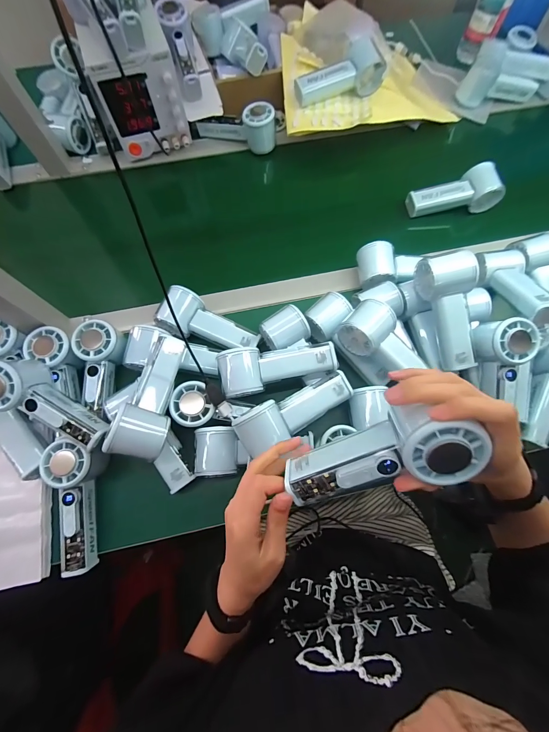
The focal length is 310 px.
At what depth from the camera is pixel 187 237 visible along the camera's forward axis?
792 millimetres

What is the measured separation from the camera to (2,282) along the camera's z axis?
14.21 inches

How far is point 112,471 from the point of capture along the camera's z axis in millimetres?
423

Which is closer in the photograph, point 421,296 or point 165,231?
point 421,296

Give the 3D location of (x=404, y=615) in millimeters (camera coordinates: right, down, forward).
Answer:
(118, 228, 282)

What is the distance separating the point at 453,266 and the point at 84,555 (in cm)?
56.5

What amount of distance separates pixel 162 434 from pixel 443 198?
0.59m

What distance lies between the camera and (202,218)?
0.77 metres

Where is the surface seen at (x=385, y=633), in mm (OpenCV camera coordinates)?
(95, 230, 267)

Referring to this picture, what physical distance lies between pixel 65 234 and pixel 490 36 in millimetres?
1192

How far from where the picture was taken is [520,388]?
42.5cm

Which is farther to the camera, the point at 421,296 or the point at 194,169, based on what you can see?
the point at 194,169

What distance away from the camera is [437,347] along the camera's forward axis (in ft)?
1.42

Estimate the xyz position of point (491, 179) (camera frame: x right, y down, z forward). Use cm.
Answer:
(37.1, -31.9, 53.0)

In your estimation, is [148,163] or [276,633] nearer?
[276,633]

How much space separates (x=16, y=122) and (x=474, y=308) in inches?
30.50

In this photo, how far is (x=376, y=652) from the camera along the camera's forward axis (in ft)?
0.81

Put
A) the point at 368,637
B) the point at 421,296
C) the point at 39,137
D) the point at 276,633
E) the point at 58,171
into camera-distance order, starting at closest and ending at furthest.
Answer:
the point at 368,637 < the point at 276,633 < the point at 421,296 < the point at 39,137 < the point at 58,171

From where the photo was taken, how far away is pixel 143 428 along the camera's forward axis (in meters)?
0.34

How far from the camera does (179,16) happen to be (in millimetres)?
535

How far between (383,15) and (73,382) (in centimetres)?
112.9

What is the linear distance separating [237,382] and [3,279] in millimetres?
299

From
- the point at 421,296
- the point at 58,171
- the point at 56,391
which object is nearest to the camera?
the point at 56,391
